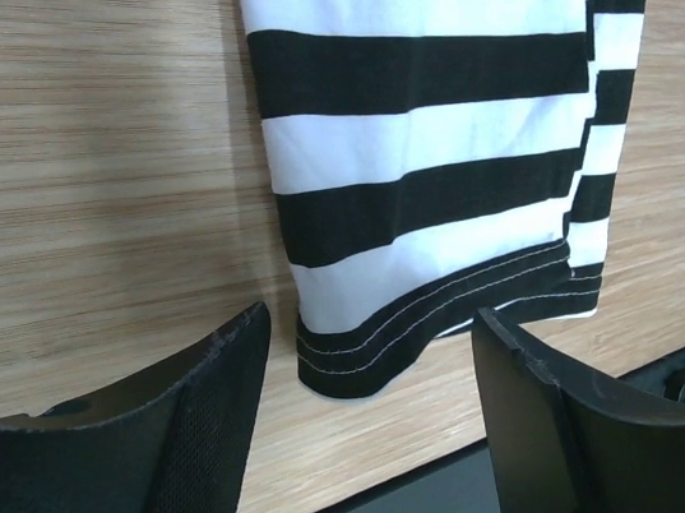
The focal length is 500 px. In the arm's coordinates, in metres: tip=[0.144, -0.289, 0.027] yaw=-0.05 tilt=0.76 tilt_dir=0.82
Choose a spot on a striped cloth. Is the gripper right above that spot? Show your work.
Striped cloth: pixel (447, 89)
Spot straight below the gripper: (367, 317)
Error right in the image: about 0.030 m
Error up in the image: about 0.066 m
Image right, in the arm's axes = (cos(yaw), sin(yaw)) = (cos(-0.05), sin(-0.05)) = (0.999, -0.050)
Image up, in the arm's axes = (-sin(yaw), cos(yaw)) = (0.050, 0.999)
Move = error right * image right + error up * image up = 0.030 * (0.999, -0.050) + 0.066 * (0.050, 0.999) = (0.033, 0.064) m
Goal = tip + move = (0.144, -0.289) + (0.033, 0.064) = (0.177, -0.225) m
Length of the move = sqrt(0.033^2 + 0.064^2) = 0.072 m
Lined up (within 0.02 m)? 0.072 >= 0.02, so no
